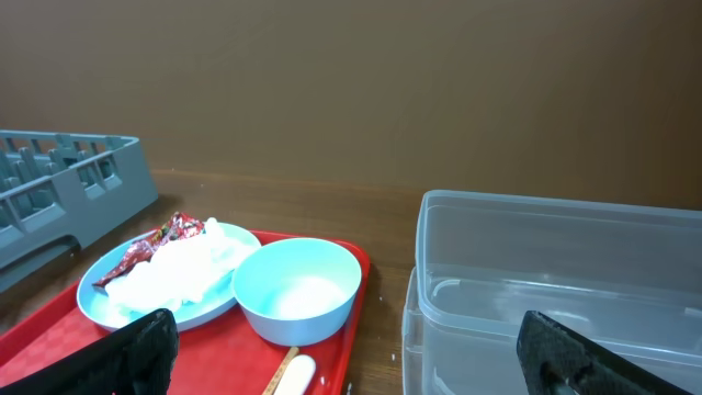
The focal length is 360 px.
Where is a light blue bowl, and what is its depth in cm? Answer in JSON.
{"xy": [296, 281], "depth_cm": 38.5}
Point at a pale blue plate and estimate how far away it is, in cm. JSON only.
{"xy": [193, 314], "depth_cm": 34.2}
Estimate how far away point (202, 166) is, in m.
0.695
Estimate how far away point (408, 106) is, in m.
0.571
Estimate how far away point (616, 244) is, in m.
0.347
